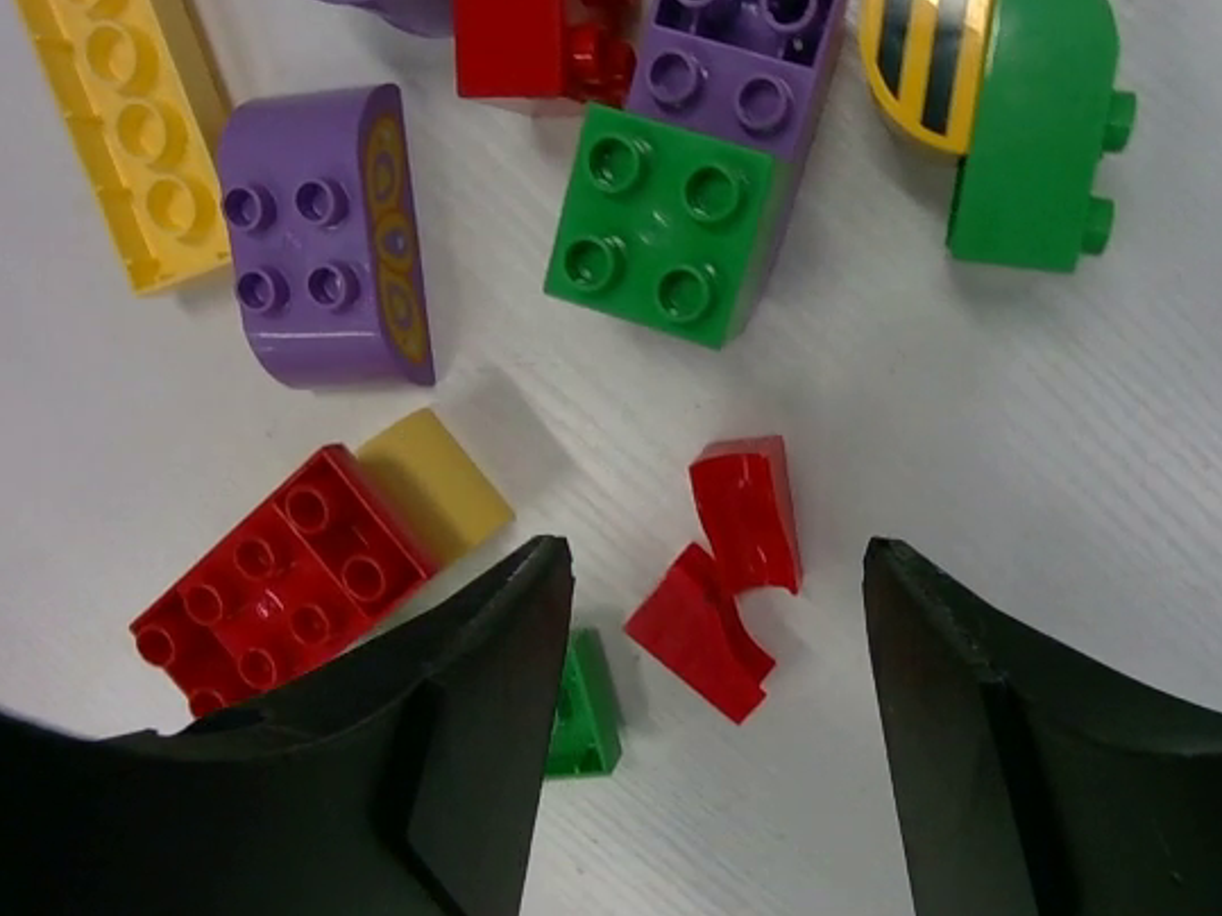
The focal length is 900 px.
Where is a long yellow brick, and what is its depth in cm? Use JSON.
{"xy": [105, 85], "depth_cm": 18.2}
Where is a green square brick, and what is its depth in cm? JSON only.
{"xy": [667, 225], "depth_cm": 13.8}
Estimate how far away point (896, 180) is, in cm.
16.6
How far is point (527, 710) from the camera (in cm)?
12.0
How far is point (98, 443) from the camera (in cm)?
21.7
